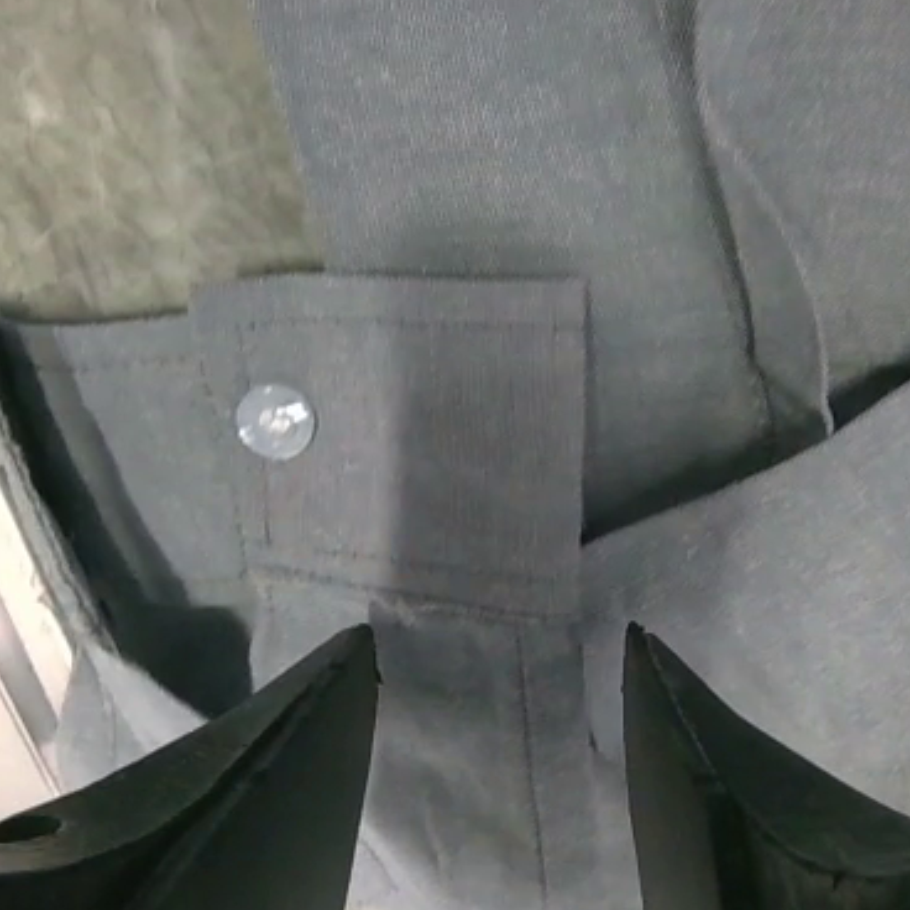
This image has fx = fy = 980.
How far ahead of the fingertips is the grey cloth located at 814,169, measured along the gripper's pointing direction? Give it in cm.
3.6 centimeters
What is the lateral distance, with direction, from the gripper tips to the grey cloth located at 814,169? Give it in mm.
42 millimeters to the right
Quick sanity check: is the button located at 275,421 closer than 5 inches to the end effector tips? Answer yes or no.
yes
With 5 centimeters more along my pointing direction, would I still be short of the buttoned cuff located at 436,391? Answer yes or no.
no
